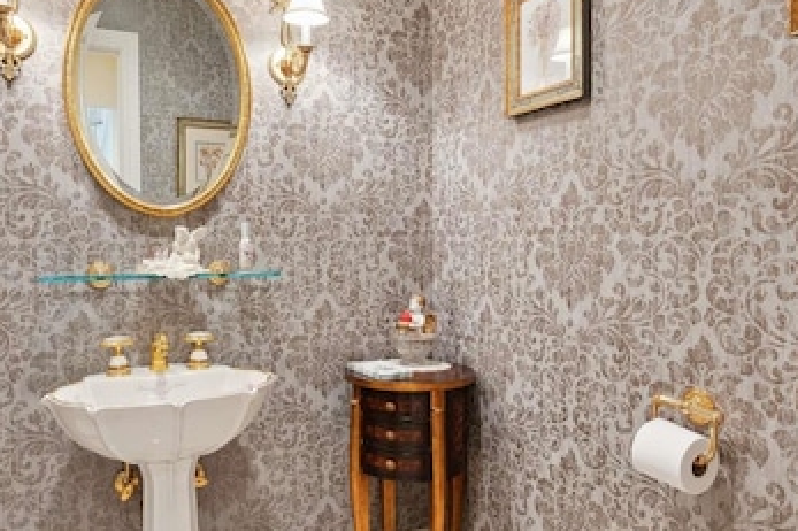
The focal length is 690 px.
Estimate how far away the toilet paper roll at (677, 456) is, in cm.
142.1
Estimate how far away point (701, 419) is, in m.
1.47
